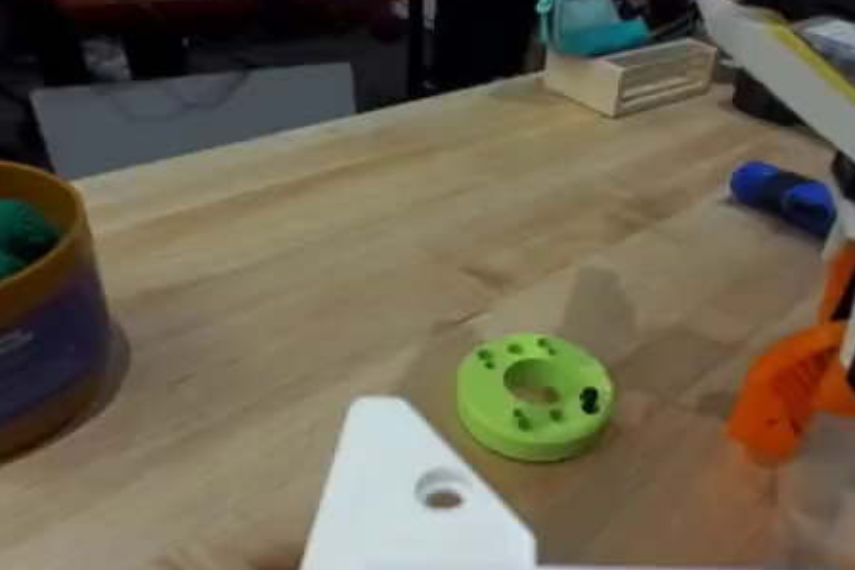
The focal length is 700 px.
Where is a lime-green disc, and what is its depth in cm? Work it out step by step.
Position in the image: (536, 391)
Edges: (458, 397), (613, 397)
Size in the image = 613 - 458 = 155 px
Real size ≈ 8.6 cm
Depth = focal length · real size / size in the image = 700 · 8.6 / 155 = 38.8 cm
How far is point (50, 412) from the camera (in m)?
0.335
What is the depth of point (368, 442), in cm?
14.8
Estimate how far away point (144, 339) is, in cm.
41.2
